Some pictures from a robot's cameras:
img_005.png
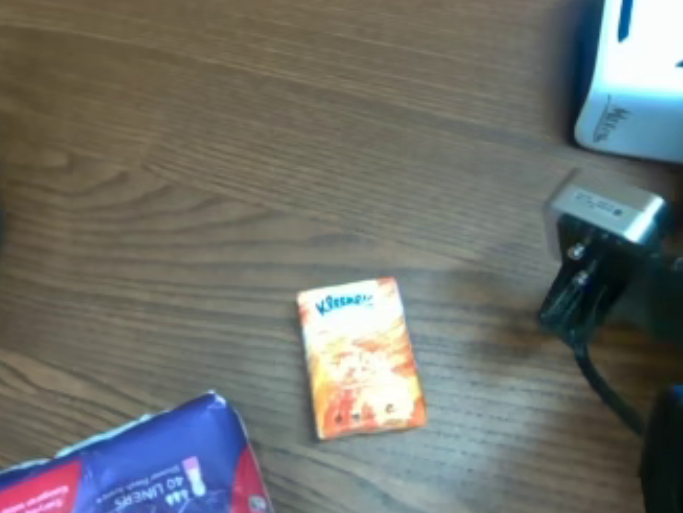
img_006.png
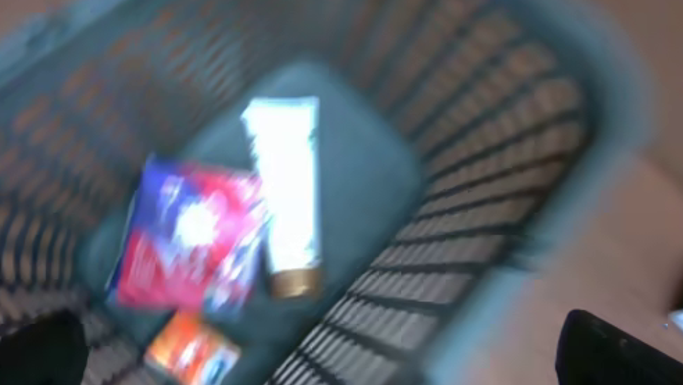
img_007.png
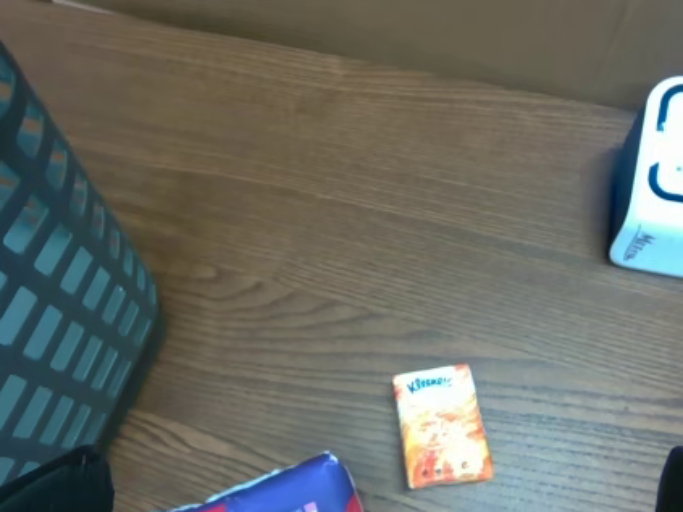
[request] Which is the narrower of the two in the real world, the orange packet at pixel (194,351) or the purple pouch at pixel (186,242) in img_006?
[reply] the orange packet
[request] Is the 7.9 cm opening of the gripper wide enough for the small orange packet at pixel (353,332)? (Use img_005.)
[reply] yes
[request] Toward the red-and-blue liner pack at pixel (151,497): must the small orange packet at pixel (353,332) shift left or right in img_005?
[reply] left
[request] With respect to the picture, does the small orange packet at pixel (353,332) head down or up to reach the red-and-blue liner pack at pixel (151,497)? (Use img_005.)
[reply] down
